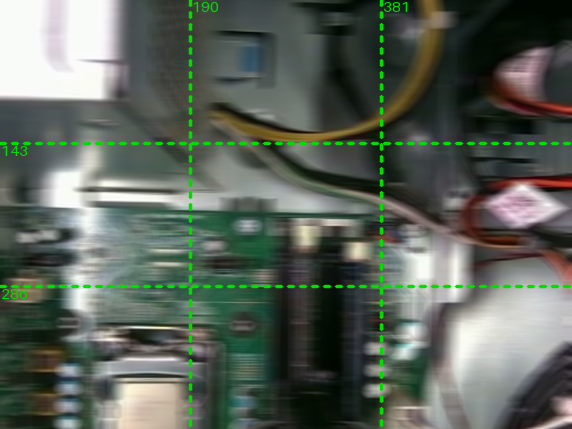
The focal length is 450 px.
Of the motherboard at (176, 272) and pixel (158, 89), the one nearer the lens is pixel (158, 89).
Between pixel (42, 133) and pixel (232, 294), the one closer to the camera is pixel (42, 133).
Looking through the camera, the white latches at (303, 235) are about 18.6 centimeters away.
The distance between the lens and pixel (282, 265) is 19.4 centimeters.
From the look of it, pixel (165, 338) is 19.2 centimeters from the camera.
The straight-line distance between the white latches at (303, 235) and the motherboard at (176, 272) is 5.8 centimeters.
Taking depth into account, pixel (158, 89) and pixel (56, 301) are 14.8 centimeters apart.
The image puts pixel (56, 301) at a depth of 19.0 centimeters.
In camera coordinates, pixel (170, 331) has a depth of 19.2 centimeters.
